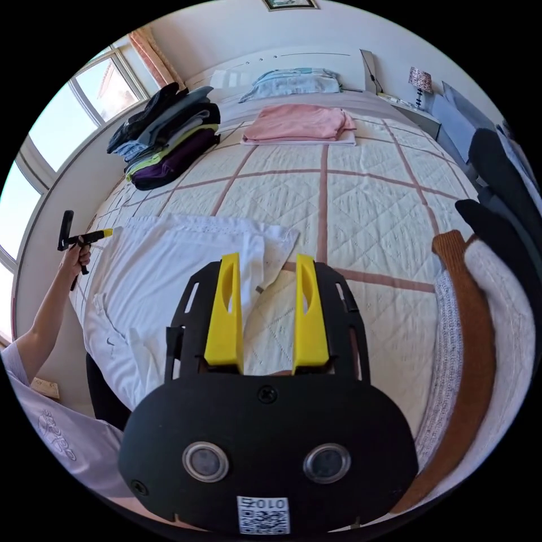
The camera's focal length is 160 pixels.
### How much larger is the depth of the spot at pixel (x=195, y=199) than that of the spot at pixel (x=157, y=357)? Report lengths in m.
0.101 m.

### Estimate how far from the lens the spot at pixel (x=245, y=251) is. Report lengths in m.
0.187 m.

### What is the distance between the camera and the spot at pixel (x=344, y=192)? Report lengths in m.
0.189 m.

### For the log: distance between the spot at pixel (x=407, y=336) and the spot at pixel (x=344, y=192)? Report lengths in m.
0.193 m.

